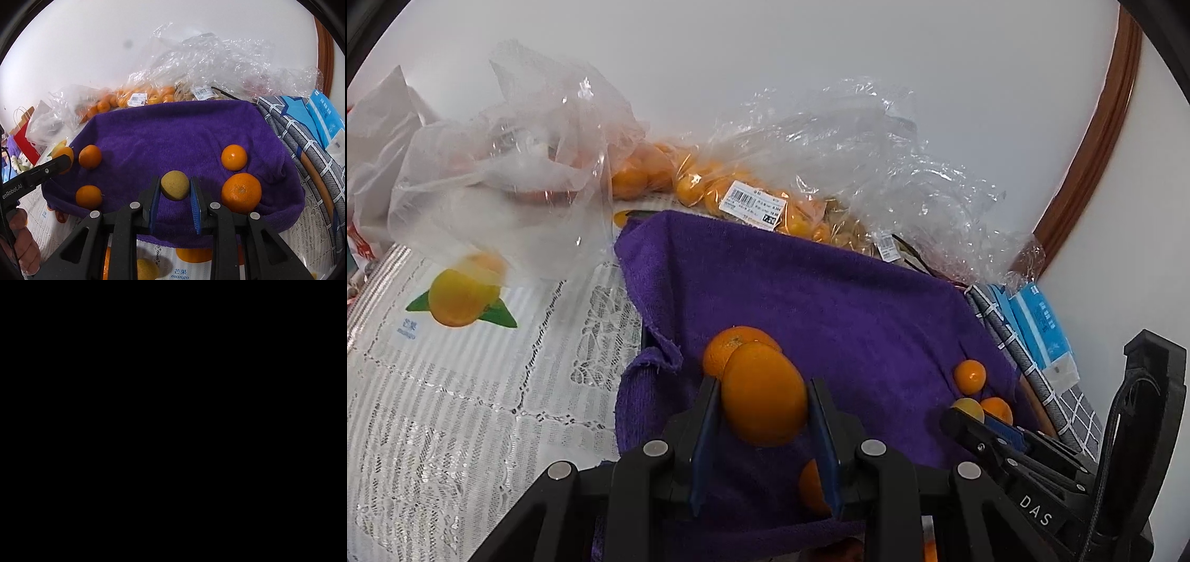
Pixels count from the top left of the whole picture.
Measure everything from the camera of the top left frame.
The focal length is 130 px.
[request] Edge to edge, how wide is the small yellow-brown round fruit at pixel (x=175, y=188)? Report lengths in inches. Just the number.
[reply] 0.9
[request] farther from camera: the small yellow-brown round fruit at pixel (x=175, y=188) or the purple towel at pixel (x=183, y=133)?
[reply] purple towel
